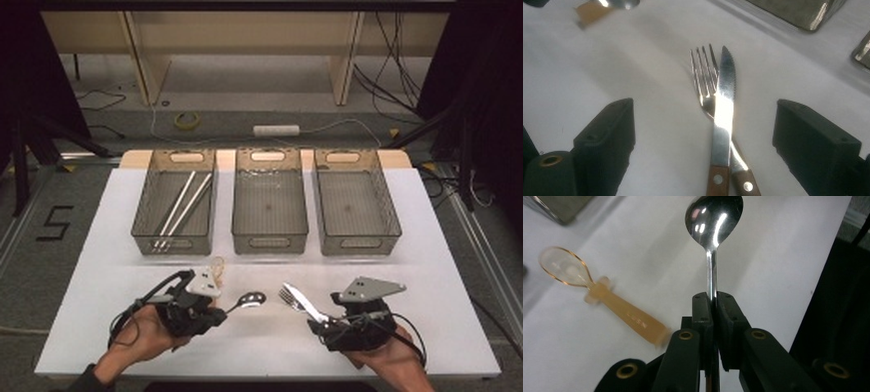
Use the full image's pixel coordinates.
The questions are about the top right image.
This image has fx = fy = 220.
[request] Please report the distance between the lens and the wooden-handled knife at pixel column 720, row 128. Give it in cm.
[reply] Maybe 16.5 cm.
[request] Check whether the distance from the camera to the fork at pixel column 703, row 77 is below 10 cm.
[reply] No.
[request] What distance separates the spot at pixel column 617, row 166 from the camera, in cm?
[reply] The depth is 7.8 cm.
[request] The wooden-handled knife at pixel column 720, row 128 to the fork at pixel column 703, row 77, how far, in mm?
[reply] Just about 53 mm.
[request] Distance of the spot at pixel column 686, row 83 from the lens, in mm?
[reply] About 195 mm.
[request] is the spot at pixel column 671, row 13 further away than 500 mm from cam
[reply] No.
